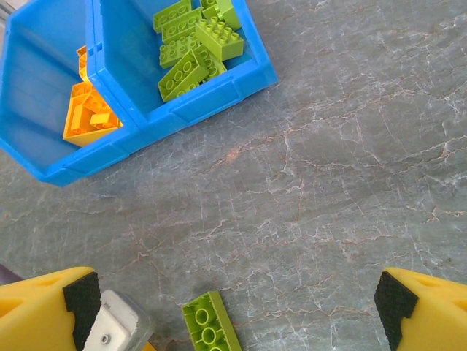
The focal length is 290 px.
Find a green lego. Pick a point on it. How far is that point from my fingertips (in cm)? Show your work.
Where the fingertips would meet: pixel (237, 280), depth: about 9.3 cm
Green lego: pixel (211, 325), depth: about 24.6 cm
Ahead = object depth - fingertip depth = 24.6 - 9.3 = 15.3 cm
Right of the fingertips: about -2.2 cm
Down from the fingertips: about 9.7 cm
Straight-line distance = sqrt(ahead^2 + right^2 + down^2) = sqrt(15.3^2 + (-2.2)^2 + 9.7^2) = 18.2 cm
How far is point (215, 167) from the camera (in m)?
0.318
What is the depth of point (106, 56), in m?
0.279
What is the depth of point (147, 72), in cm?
35.2
